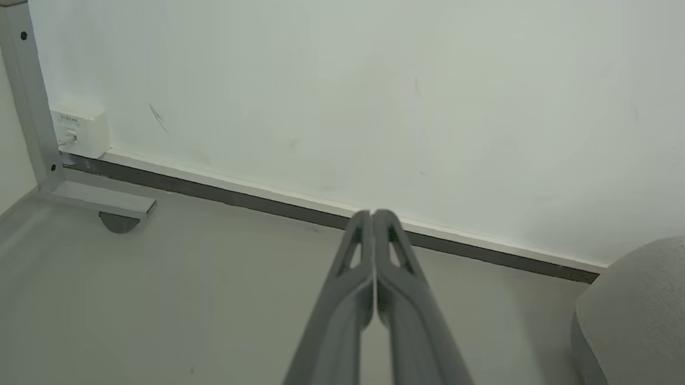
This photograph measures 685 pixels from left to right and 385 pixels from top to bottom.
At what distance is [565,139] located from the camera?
669mm

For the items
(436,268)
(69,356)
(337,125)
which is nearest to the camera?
(69,356)

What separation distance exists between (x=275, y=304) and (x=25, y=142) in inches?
18.76

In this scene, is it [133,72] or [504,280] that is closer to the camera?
[133,72]

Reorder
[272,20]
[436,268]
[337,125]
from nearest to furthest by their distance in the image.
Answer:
[272,20] < [337,125] < [436,268]

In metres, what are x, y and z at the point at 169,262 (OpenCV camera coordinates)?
(-0.314, 0.128, 0.663)

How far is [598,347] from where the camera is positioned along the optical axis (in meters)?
0.559

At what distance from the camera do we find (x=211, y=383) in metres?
0.514

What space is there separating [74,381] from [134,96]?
486 millimetres

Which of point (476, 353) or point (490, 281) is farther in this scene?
point (490, 281)

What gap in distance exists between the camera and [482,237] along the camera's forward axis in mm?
821

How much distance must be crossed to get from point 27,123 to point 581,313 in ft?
3.219

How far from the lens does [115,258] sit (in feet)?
2.108

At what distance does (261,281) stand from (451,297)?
0.394 metres

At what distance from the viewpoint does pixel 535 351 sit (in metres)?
0.680

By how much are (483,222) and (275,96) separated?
52.9 cm

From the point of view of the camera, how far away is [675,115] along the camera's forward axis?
0.619 metres

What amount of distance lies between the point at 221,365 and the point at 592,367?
610mm

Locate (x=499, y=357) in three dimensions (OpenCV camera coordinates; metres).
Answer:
(0.299, 0.315, 0.651)

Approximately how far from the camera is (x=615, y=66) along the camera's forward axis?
1.913 ft

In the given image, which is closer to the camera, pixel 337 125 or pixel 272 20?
pixel 272 20

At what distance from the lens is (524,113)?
648 mm

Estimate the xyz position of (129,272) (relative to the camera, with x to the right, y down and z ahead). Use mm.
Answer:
(-366, 137, 628)
